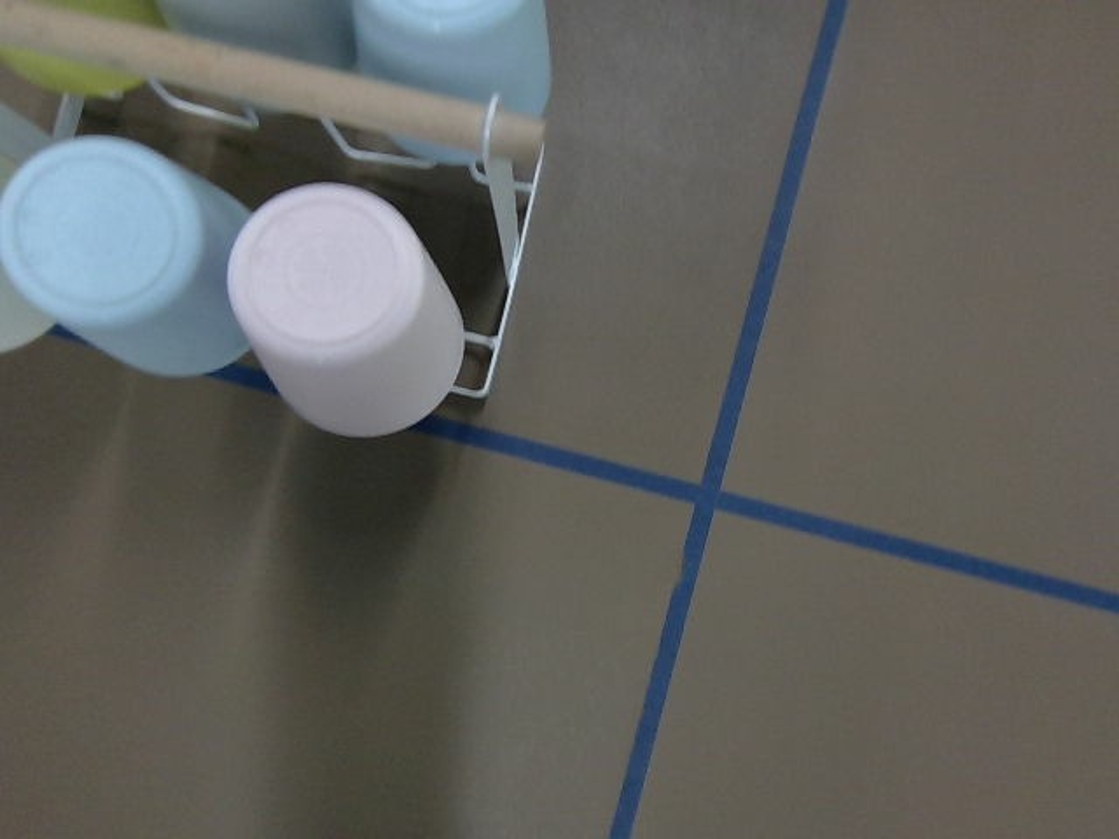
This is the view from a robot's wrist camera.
the cup at (343, 305) width: 5.8 centimeters
the cup at (343, 305) tip-to-tip length: 8.5 centimeters
